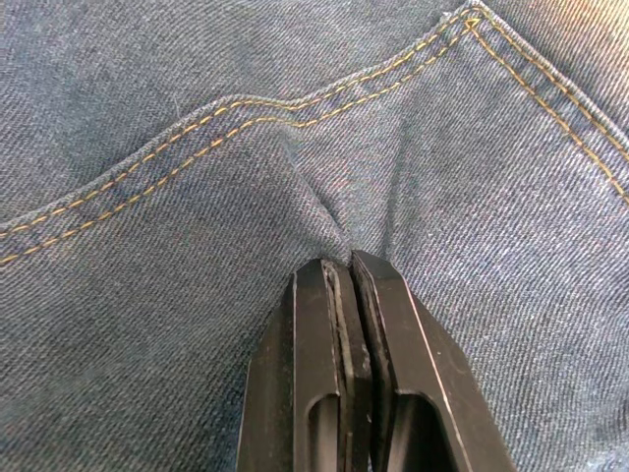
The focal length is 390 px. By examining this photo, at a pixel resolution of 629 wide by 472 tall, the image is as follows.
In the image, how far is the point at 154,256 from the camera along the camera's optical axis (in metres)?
0.09

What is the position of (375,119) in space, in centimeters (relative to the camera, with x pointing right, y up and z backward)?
(1.7, 3.1, -10.6)

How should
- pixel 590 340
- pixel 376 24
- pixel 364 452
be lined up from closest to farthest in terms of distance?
pixel 364 452
pixel 590 340
pixel 376 24

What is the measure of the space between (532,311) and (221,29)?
0.349 ft

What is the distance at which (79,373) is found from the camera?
0.08 metres

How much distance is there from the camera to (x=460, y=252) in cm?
9.5

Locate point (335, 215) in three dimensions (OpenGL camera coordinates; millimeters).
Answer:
(5, 4, -97)

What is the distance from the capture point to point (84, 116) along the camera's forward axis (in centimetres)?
9.3

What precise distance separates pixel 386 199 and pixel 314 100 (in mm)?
33

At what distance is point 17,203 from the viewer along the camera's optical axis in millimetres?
89

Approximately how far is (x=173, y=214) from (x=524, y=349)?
8.7 cm

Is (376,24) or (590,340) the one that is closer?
(590,340)

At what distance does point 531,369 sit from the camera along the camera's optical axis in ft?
0.29

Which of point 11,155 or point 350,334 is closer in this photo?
point 350,334

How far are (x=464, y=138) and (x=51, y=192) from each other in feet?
0.34

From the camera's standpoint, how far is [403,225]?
99 millimetres

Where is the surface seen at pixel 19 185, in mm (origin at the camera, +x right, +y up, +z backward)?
(-70, 11, -90)

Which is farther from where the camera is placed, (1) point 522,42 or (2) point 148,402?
(1) point 522,42

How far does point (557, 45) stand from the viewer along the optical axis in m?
0.10

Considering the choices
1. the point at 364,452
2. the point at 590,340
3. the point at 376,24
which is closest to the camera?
the point at 364,452

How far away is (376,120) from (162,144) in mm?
56

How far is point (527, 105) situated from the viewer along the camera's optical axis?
103mm

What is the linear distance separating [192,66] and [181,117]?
0.01 metres
